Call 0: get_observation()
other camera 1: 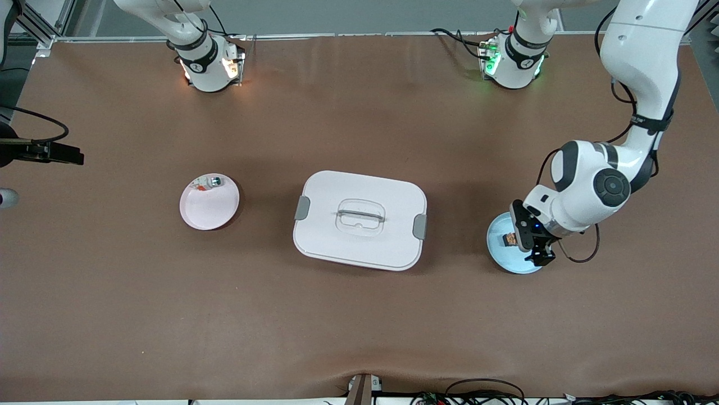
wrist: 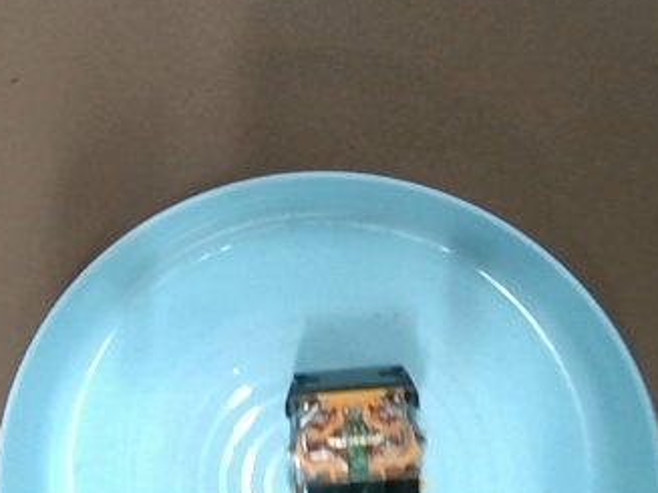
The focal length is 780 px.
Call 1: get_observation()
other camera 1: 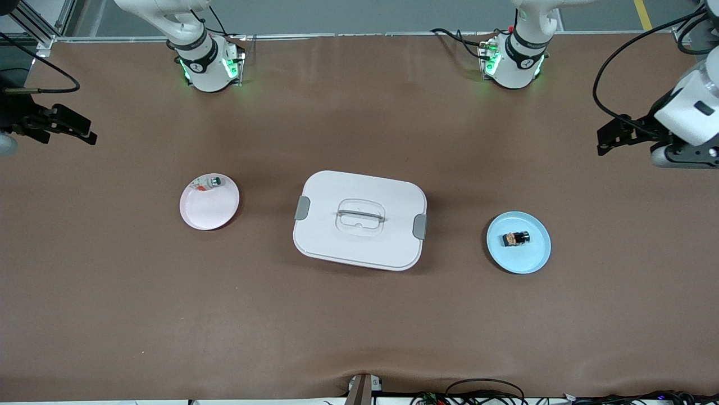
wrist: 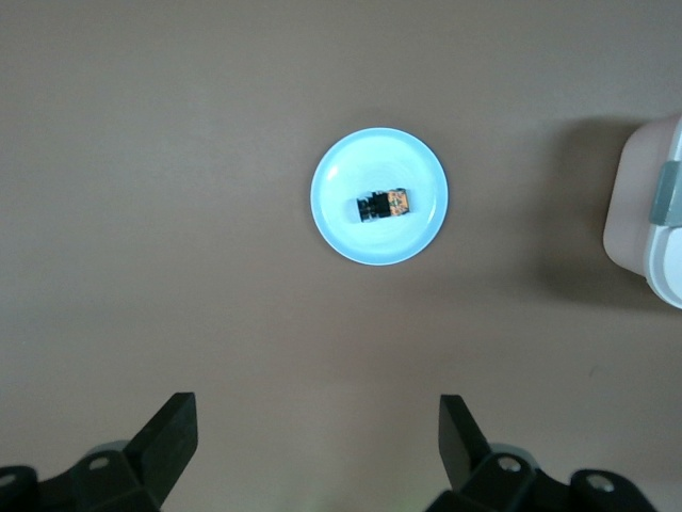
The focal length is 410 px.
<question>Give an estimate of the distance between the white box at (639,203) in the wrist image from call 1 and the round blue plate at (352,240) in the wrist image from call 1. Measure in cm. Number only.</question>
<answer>35.4</answer>
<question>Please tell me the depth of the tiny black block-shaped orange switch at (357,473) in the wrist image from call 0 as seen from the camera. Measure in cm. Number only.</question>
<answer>20.3</answer>
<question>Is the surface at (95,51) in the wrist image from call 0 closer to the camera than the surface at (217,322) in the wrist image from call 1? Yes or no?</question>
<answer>Yes.</answer>
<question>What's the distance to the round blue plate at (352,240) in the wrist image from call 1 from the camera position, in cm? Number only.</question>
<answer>58.6</answer>
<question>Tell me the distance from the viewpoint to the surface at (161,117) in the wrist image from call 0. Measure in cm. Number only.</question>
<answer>22.7</answer>
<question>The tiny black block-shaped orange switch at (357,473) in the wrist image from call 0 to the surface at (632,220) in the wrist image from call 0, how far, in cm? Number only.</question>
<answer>10.7</answer>
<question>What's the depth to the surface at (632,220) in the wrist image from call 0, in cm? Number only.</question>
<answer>23.0</answer>
